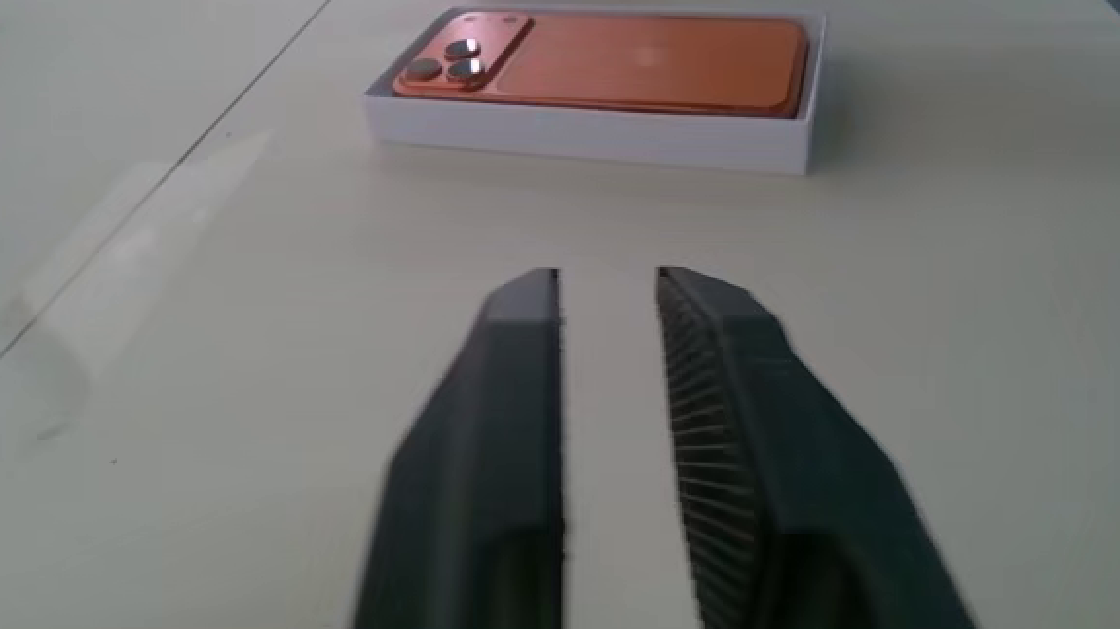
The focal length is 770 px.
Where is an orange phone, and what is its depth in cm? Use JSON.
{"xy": [702, 80], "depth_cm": 28.3}
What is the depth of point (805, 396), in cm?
6.9
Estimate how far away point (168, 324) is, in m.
0.255
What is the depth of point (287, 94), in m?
0.372
